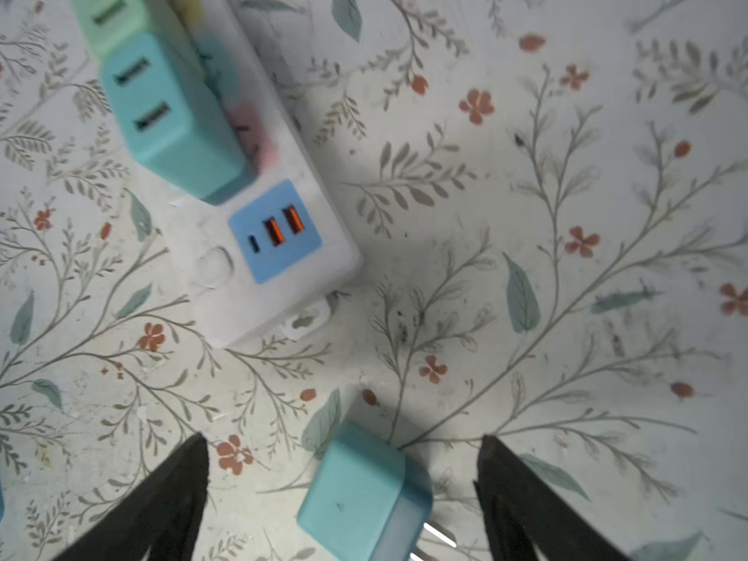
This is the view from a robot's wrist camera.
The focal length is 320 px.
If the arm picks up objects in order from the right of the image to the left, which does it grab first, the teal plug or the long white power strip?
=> the teal plug
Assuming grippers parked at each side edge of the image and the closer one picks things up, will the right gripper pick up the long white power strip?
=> no
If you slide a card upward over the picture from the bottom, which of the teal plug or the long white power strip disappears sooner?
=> the teal plug
